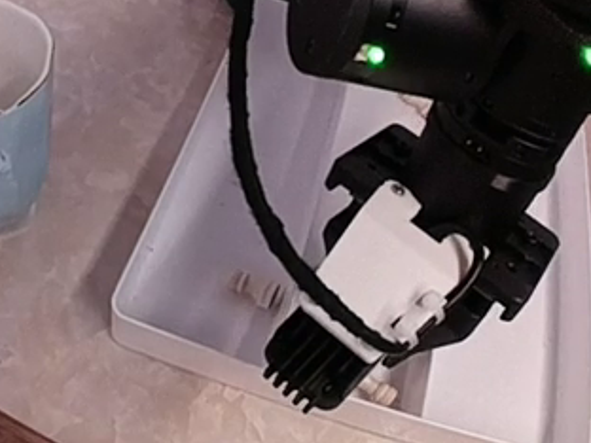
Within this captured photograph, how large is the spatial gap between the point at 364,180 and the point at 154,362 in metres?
0.143

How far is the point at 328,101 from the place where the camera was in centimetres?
46.1

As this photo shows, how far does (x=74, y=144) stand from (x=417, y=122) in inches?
9.43

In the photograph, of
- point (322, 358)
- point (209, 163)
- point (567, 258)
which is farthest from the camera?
point (567, 258)

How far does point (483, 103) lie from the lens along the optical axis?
0.772 ft

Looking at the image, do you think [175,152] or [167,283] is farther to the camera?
[175,152]

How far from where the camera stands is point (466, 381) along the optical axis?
37.2cm

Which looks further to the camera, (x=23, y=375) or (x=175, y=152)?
(x=175, y=152)

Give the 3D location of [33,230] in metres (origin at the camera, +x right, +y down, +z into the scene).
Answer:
(-0.144, 0.006, 0.350)

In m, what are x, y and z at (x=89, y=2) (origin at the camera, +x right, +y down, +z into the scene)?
(-0.150, -0.161, 0.458)

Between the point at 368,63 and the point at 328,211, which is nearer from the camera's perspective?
the point at 368,63

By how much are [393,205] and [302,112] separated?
19.9 cm

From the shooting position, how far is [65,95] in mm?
406

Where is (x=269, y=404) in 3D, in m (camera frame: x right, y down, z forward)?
(-0.012, 0.094, 0.336)

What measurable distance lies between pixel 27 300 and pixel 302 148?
19.7 centimetres

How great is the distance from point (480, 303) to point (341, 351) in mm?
69

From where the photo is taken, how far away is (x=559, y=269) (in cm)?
43.3

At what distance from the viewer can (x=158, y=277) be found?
0.354m

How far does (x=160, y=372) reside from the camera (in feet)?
1.078

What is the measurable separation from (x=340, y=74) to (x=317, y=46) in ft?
0.041

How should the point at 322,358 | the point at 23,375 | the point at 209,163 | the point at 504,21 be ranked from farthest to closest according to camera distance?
1. the point at 209,163
2. the point at 23,375
3. the point at 322,358
4. the point at 504,21

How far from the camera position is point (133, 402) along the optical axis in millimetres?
316

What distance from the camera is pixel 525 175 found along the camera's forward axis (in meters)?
0.249
